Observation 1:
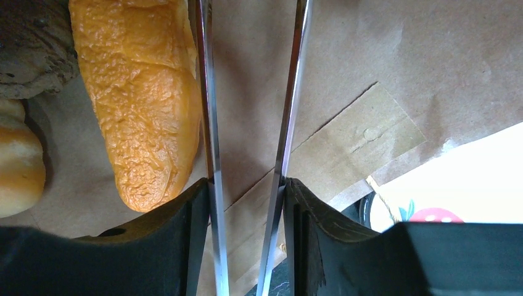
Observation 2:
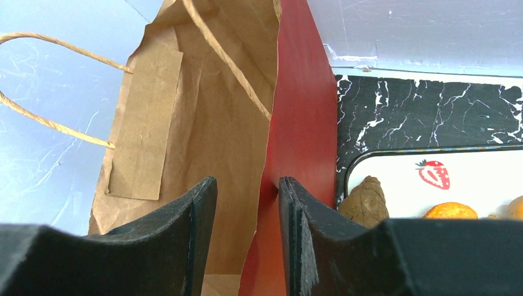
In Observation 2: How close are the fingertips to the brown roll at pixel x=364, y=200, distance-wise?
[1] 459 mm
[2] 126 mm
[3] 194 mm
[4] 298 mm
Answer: [3]
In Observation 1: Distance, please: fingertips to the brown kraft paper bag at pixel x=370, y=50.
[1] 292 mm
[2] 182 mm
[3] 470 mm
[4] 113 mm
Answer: [4]
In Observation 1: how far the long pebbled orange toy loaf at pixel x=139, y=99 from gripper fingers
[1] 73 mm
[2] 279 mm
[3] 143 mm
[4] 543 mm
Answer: [1]
